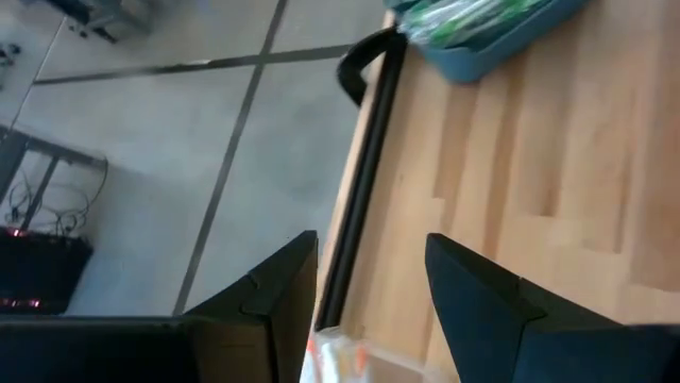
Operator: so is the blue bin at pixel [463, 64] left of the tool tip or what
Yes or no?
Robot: no
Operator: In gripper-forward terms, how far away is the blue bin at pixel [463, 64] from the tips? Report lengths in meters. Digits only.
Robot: 0.269
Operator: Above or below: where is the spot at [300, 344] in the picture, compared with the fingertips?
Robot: below
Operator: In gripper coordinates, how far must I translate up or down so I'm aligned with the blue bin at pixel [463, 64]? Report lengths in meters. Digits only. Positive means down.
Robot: -0.061
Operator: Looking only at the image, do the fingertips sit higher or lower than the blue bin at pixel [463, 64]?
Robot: lower
